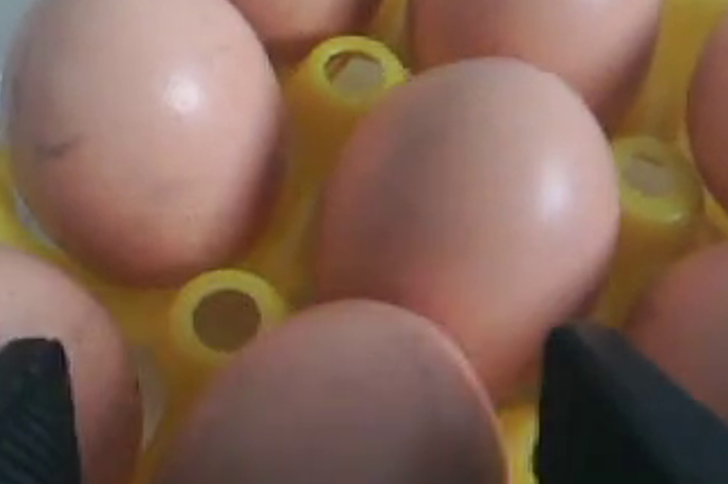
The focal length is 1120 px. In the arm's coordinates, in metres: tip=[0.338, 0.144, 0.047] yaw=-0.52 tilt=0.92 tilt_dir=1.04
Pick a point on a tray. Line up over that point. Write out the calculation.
Tray: pixel (226, 316)
Going straight down, the gripper lands at: (305, 417)
Gap right in the picture ≈ -0.009 m
Gap up in the picture ≈ 0.021 m
Picture right, in the arm's axes = (cos(yaw), sin(yaw)) = (cos(-0.52), sin(-0.52)) = (0.868, -0.497)
Picture up, in the arm's axes = (-sin(yaw), cos(yaw)) = (0.497, 0.868)
Move = gap right × picture right + gap up × picture up = -0.009 × (0.868, -0.497) + 0.021 × (0.497, 0.868) = (0.003, 0.023) m
Goal = tip + move = (0.338, 0.144) + (0.003, 0.023) = (0.341, 0.167) m
Distance to move = √(0.003² + 0.023²) = 0.023 m
Lined up before moving (within 0.02 m)? 0.023 ≥ 0.02, so no
